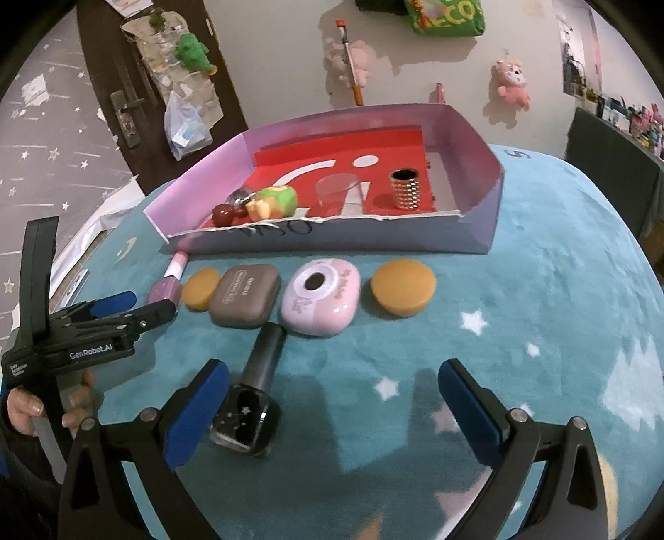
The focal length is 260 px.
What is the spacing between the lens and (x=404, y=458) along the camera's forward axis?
9.5cm

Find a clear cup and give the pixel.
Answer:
[338,188]

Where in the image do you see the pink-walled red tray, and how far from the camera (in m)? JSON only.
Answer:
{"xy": [332, 238], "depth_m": 0.177}

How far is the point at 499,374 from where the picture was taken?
10.7 centimetres

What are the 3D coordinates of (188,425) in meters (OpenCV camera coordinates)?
(-0.049, 0.046, 0.067)

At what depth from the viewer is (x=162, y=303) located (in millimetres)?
173

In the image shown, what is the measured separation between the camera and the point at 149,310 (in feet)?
0.526

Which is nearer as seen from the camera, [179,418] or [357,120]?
[179,418]

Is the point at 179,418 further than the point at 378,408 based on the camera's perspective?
No

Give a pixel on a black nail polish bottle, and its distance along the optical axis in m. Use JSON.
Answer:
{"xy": [253, 394], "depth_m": 0.112}

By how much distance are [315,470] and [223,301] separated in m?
0.120

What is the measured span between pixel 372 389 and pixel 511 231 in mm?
168

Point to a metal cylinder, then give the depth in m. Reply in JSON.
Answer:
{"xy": [404, 190], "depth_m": 0.192}

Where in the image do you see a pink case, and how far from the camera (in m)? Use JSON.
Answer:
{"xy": [319, 300], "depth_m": 0.137}

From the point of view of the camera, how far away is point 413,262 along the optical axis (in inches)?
5.86

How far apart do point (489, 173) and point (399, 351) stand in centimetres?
13.1

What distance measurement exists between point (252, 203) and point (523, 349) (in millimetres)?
234

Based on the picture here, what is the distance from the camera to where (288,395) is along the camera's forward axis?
129 millimetres

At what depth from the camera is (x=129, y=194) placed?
1.977 feet

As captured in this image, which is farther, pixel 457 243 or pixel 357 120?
pixel 357 120

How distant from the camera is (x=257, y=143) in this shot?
1.123ft

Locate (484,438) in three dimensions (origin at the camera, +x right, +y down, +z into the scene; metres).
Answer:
(0.050, 0.049, 0.062)
